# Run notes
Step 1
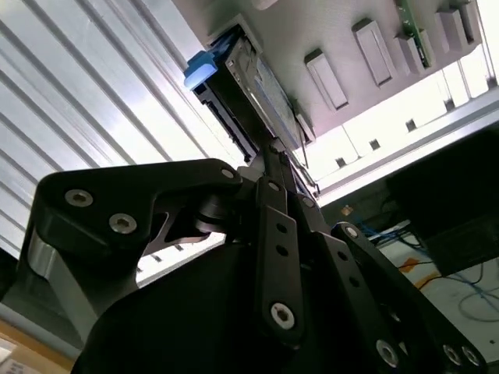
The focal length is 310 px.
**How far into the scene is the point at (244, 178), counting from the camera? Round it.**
0.13 metres

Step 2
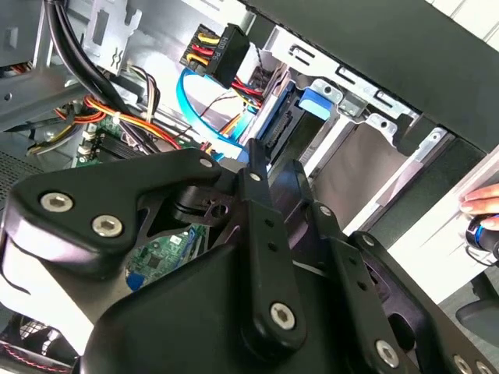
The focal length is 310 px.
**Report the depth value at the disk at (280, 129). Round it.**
0.18 metres

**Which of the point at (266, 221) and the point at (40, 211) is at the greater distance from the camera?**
The point at (266, 221)

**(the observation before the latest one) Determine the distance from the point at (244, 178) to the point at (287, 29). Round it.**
0.20 metres

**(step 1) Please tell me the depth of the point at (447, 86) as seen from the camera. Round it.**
0.30 metres

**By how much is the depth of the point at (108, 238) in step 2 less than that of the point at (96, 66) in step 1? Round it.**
0.23 metres

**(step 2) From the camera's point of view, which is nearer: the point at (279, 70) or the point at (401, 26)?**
The point at (401, 26)

